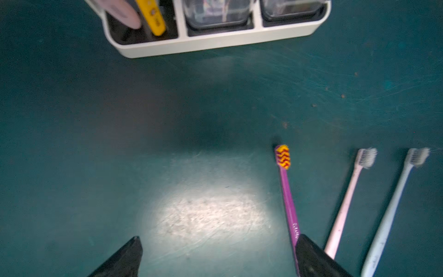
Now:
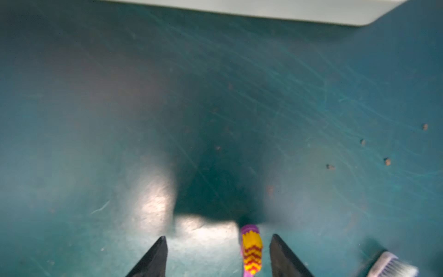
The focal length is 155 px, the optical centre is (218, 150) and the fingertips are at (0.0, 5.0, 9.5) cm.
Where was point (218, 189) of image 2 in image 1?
[257, 130]
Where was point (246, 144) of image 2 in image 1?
[267, 102]
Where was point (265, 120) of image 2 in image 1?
[274, 88]
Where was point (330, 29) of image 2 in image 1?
[294, 40]
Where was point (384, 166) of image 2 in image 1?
[342, 99]
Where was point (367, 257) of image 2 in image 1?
[351, 155]
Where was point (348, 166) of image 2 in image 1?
[322, 103]
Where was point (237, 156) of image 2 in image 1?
[264, 110]
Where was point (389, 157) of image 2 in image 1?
[343, 93]
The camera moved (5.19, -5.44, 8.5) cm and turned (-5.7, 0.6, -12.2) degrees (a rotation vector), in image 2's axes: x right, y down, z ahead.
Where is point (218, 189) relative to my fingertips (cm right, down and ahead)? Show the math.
Same point in image 1: (257, 130)
Lens distortion: small, but non-square pixels can throw off triangulation
Estimated depth: about 10.1 cm
Right of the camera = (x - centre x) * depth / focal length = (218 - 218) * 10.1 / 155 = 0.0 cm
Down from the camera = (y - centre y) * depth / focal length = (189 - 150) * 10.1 / 155 = 2.5 cm
From the fingertips = (right, down, depth) - fingertips = (0.0, 2.5, 10.1) - (0.0, 5.0, 9.5) = (0.0, -2.5, 0.6) cm
If I closed now, would that point be between the fingertips? no
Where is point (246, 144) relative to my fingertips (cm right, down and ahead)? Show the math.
Same point in image 1: (267, 102)
Lens distortion: small, but non-square pixels can throw off triangulation
Estimated depth: about 9.6 cm
Right of the camera = (x - centre x) * depth / focal length = (246 - 218) * 9.6 / 155 = 1.7 cm
Down from the camera = (y - centre y) * depth / focal length = (144 - 150) * 9.6 / 155 = -0.4 cm
From the fingertips = (right, down, depth) - fingertips = (1.7, -0.4, 9.6) - (0.0, 5.0, 9.5) = (1.7, -5.4, 0.1) cm
If I closed now, would that point be between the fingertips? no
